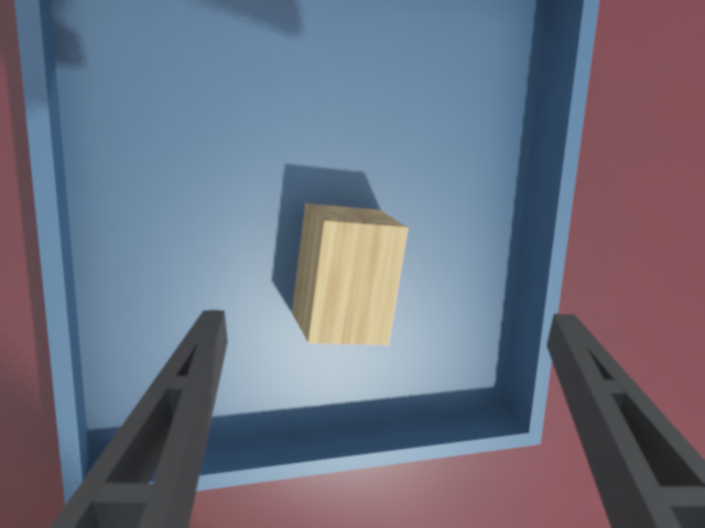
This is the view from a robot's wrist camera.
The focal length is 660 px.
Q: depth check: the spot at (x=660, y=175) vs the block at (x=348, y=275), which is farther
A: The spot at (x=660, y=175).
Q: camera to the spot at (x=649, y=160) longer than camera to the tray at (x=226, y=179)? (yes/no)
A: Yes.
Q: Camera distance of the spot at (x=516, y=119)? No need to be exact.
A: About 25 cm.
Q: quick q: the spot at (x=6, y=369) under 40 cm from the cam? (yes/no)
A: Yes.
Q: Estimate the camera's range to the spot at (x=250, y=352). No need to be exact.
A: About 25 cm.
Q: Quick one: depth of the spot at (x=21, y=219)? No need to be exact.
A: About 21 cm.
